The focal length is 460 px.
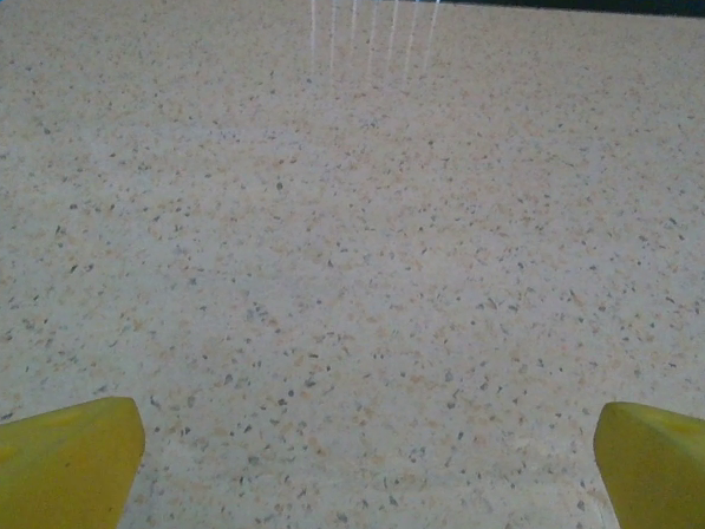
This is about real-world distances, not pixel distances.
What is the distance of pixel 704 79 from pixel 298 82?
312 mm

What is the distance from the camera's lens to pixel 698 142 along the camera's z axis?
11.47 inches

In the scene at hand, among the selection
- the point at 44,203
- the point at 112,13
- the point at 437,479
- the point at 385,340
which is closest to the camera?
the point at 437,479

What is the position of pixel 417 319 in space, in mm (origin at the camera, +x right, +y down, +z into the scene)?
(28, 23, 195)

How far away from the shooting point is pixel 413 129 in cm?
27.9

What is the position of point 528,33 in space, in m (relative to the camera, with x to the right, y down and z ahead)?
(0.146, -0.192, 0.374)

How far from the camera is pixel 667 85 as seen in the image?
335 mm

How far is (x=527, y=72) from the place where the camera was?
33.3 centimetres

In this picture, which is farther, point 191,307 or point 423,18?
point 423,18

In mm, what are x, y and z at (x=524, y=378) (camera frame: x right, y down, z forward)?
(68, 45, 180)

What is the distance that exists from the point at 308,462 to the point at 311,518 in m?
0.02

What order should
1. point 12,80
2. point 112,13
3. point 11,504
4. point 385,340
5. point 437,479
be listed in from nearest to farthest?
point 11,504
point 437,479
point 385,340
point 12,80
point 112,13

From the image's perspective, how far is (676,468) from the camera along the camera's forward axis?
0.228 ft

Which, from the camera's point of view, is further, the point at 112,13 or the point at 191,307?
the point at 112,13

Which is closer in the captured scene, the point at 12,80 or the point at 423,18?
the point at 12,80

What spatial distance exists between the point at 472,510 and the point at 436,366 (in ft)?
0.17

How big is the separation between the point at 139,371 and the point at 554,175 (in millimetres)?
233

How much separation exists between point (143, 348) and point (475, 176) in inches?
7.34

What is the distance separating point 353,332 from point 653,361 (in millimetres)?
126

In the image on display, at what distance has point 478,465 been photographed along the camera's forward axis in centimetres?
15.9

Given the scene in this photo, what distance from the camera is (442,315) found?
0.20 meters

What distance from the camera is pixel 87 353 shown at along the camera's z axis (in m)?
0.18

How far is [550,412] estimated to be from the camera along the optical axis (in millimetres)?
172
